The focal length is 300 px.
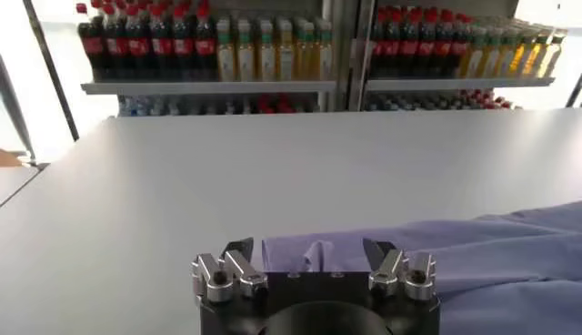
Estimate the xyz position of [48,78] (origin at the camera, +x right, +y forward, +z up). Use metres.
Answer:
(-1.262, 1.547, 0.486)

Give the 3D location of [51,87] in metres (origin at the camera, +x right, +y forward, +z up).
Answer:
(-1.269, 1.573, 0.447)

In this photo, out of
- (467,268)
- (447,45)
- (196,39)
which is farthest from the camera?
(447,45)

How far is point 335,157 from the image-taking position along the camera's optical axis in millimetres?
470

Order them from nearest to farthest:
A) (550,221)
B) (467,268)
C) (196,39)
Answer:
(467,268) < (550,221) < (196,39)

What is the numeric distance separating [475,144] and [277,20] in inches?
33.83

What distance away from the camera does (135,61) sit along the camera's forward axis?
3.324 ft

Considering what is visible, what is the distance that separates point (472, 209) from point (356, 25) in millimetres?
791

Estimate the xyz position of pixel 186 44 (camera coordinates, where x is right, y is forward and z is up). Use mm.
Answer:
(-353, 1010, 433)

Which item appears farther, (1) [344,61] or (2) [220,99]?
(2) [220,99]

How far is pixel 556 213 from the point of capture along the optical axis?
37.1 cm

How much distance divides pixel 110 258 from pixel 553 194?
551 millimetres

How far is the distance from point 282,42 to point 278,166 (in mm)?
770

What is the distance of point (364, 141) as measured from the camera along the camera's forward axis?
0.524m

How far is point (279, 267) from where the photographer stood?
282 millimetres

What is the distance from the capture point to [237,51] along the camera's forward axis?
1.059 metres

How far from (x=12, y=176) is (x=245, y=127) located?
13.31 inches

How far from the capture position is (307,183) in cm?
40.8

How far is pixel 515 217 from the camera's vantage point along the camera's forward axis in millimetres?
357

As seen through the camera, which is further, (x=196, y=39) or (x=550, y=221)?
(x=196, y=39)

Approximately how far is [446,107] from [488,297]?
1319 mm

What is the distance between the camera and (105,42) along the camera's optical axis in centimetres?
97.3

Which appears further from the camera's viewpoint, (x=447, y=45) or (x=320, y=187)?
(x=447, y=45)
